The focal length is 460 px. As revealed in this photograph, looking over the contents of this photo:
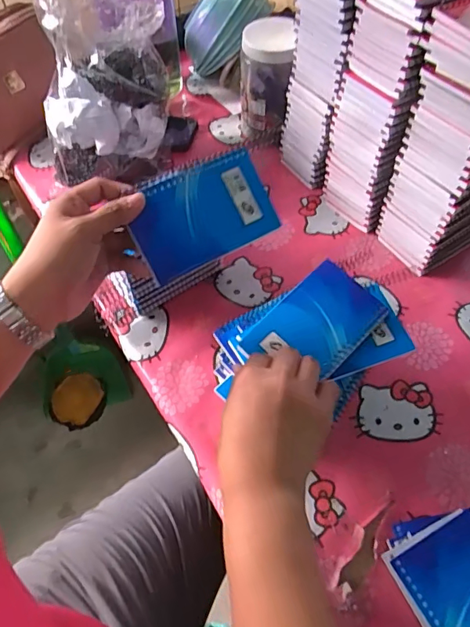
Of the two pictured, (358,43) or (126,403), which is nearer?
(358,43)

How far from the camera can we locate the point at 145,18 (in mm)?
634

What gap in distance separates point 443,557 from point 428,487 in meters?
0.093

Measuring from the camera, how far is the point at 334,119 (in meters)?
0.589

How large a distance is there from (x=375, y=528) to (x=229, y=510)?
0.202 metres

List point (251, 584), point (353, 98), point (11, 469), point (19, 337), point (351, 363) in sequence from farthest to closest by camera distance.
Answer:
point (11, 469) > point (353, 98) > point (351, 363) > point (19, 337) > point (251, 584)

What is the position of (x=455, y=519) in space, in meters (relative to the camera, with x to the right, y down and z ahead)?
(0.186, 0.173, 0.390)

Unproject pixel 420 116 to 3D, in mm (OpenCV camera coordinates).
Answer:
(197, -208, 491)

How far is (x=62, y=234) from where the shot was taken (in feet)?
1.153

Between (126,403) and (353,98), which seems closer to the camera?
(353,98)

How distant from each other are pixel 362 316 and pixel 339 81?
1.001ft

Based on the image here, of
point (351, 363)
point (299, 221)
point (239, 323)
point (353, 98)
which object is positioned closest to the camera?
point (351, 363)

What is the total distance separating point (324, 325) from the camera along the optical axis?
0.448 m

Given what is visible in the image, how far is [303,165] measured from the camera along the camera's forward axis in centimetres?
69.3

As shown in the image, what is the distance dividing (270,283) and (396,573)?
0.352 metres

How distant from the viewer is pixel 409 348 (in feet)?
1.457

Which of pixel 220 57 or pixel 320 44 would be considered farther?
pixel 220 57

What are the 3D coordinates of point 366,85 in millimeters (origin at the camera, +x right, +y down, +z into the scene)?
(149, -259, 525)

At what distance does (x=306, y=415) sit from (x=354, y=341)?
13.1cm

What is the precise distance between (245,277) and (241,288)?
18 millimetres

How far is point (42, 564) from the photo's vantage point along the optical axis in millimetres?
472

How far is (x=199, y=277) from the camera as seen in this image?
1.956 feet

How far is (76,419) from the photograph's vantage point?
49.17 inches
